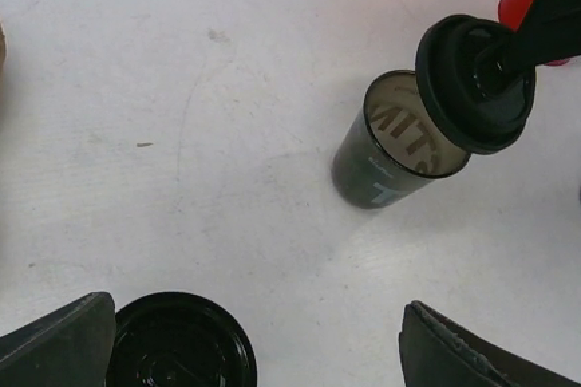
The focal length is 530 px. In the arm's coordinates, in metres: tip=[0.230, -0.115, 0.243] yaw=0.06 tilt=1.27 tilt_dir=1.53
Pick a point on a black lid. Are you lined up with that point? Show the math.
Black lid: pixel (182, 376)
Where the gripper would land if lowered vertically: (181, 377)
Gap right in the picture ≈ 0.001 m
Gap up in the picture ≈ 0.000 m
Picture right, in the arm's axes = (cos(yaw), sin(yaw)) = (cos(0.06), sin(0.06)) = (0.998, 0.060)
Picture up, in the arm's axes = (-sin(yaw), cos(yaw)) = (-0.060, 0.998)
Move = gap right * picture right + gap up * picture up = 0.001 * (0.998, 0.060) + 0.000 * (-0.060, 0.998) = (0.001, 0.000) m
Target = tip + move = (0.230, -0.115) + (0.001, 0.000) = (0.231, -0.115) m
Distance to move = sqrt(0.001^2 + 0.000^2) = 0.001 m
Lined up (within 0.02 m)? 0.001 < 0.02, so yes
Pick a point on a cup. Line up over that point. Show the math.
Cup: pixel (392, 151)
Where the gripper would land if lowered vertically: (181, 377)
Gap right in the picture ≈ 0.138 m
Gap up in the picture ≈ 0.164 m
Picture right, in the arm's axes = (cos(yaw), sin(yaw)) = (cos(0.06), sin(0.06)) = (0.998, 0.060)
Picture up, in the arm's axes = (-sin(yaw), cos(yaw)) = (-0.060, 0.998)
Move = gap right * picture right + gap up * picture up = 0.138 * (0.998, 0.060) + 0.164 * (-0.060, 0.998) = (0.128, 0.172) m
Target = tip + move = (0.230, -0.115) + (0.128, 0.172) = (0.358, 0.057) m
Distance to move = sqrt(0.128^2 + 0.172^2) = 0.214 m
Lined up to begin with (within 0.02 m)? 0.214 >= 0.02, so no
